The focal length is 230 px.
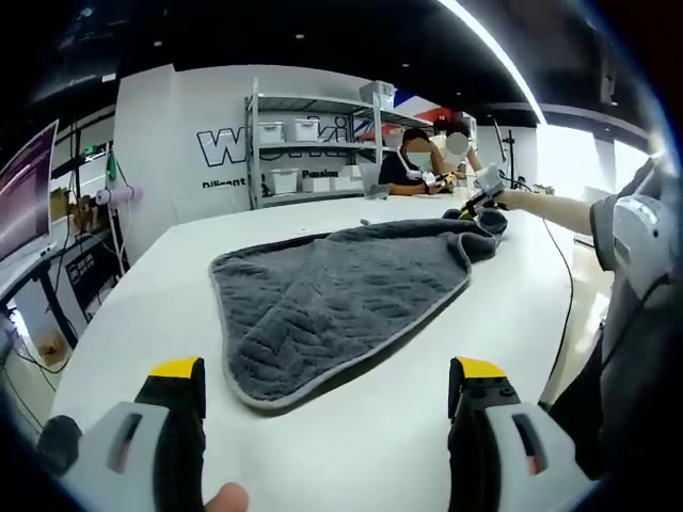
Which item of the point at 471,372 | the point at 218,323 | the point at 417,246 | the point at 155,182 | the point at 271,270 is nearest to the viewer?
the point at 471,372

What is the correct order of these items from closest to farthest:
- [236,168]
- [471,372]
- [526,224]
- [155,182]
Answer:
[471,372], [526,224], [155,182], [236,168]

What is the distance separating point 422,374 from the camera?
16.2cm

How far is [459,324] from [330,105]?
3.264 metres

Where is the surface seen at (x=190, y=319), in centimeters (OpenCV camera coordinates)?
(-19.3, 7.8, 24.1)

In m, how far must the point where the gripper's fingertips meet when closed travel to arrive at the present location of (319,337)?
0.073

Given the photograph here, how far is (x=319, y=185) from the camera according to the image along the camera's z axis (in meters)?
2.737

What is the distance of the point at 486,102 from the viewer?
149.02 inches

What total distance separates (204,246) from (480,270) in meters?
0.665

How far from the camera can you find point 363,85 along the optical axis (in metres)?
3.187

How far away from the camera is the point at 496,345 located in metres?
0.176

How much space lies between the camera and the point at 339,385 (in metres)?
0.160

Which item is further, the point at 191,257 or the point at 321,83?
the point at 321,83

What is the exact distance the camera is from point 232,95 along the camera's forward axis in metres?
2.228

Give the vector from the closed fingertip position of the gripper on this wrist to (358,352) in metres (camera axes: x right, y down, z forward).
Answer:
(0.019, 0.028, 0.055)

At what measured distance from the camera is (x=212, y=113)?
2.184m

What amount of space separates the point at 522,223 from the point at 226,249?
1104mm

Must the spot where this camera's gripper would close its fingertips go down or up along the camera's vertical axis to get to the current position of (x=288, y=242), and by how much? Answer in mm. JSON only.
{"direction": "up", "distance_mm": 84}

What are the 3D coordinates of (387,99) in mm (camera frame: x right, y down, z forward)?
(805, -2614, 2961)

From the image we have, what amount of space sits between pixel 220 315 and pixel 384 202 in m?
1.064

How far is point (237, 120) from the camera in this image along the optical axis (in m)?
2.417

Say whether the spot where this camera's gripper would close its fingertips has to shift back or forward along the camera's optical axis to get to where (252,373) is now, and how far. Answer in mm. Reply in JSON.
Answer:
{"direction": "forward", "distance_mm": 22}

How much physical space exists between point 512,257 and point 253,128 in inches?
99.17

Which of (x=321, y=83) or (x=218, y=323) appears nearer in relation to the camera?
(x=218, y=323)

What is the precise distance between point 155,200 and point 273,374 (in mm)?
2991

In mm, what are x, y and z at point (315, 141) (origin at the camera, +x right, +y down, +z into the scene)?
(-275, -1391, 2395)

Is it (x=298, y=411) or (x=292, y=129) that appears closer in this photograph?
(x=298, y=411)
